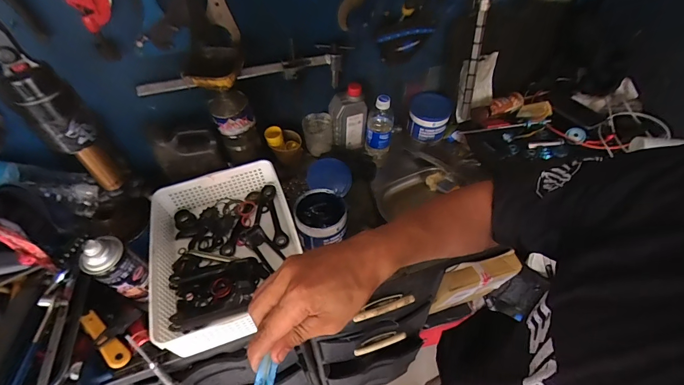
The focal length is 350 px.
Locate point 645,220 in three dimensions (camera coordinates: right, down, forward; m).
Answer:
(0.193, 0.018, 0.222)

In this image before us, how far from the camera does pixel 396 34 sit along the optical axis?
2.322 ft

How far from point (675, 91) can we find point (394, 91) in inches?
23.75

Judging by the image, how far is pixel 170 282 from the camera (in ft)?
2.01

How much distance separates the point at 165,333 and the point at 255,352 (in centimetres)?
31.8

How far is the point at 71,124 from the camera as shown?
15.40 inches

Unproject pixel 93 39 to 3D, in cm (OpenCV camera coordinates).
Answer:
(-39.7, -24.3, 55.8)

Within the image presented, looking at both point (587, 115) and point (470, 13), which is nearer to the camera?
point (470, 13)

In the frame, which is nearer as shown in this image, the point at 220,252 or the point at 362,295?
the point at 362,295

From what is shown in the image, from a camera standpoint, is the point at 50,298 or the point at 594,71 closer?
the point at 50,298

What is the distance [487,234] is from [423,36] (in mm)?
489

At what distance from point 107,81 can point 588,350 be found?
757 millimetres

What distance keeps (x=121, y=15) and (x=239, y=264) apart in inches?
17.34

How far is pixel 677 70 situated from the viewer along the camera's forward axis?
0.76m

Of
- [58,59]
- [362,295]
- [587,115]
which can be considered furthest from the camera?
[587,115]

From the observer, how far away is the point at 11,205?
1.940 ft

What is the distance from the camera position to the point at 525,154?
80.2cm

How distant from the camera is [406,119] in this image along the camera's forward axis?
0.93 meters

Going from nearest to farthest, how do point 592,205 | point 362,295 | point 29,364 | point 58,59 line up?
point 592,205 → point 362,295 → point 29,364 → point 58,59

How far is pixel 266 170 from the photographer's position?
2.445 feet

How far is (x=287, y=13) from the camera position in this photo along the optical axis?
654 millimetres

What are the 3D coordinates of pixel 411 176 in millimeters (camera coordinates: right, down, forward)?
(164, -38, 824)

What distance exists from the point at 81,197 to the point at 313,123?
505 millimetres
